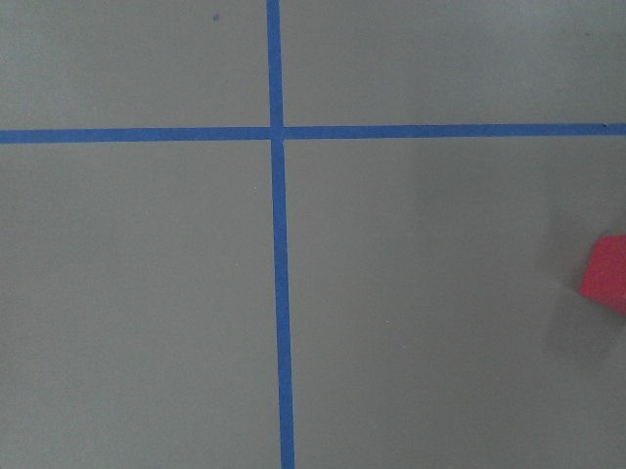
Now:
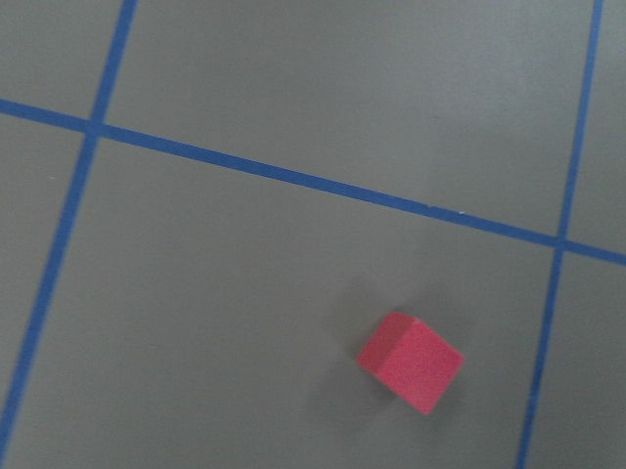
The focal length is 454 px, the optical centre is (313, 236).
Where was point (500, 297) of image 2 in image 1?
out of view
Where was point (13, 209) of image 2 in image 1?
[229, 225]
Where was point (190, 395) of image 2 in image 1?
[428, 361]
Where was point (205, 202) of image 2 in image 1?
[394, 176]
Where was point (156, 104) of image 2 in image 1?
[324, 95]
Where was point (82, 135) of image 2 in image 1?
[269, 142]
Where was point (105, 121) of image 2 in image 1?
[284, 124]
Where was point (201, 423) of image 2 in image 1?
[445, 386]
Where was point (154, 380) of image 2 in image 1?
[392, 354]
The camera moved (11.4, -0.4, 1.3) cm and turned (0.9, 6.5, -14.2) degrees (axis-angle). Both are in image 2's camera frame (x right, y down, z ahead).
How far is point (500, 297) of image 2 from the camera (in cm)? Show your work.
In image 1: out of view, so can't triangulate
Estimated depth ≈ 39.8 cm
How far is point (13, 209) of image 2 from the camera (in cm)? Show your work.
In image 1: (229, 225)
Lens distortion: small
Without the rotation = (229, 225) rotated by (-0.9, -6.5, 14.2) degrees = (180, 205)
Shift in x = 180 − 13 = 167 px
Pixels from centre = 180 − 313 = -133 px
Depth = (focal length × move right − pixels from centre × move ahead) / shift = (454 × 11.4 − (-133) × 1.3) / 167 = (5175.6 − (-172.9)) / 167 = 5348.5 / 167 = 32.0 cm
